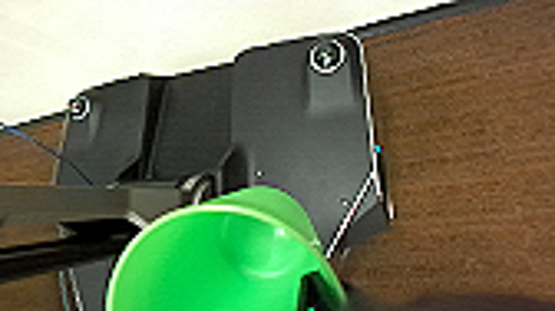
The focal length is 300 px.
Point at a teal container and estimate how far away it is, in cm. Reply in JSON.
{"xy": [222, 256], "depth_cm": 17.8}
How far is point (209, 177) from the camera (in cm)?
45.2
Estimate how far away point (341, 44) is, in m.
0.479
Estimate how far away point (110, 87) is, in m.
0.647
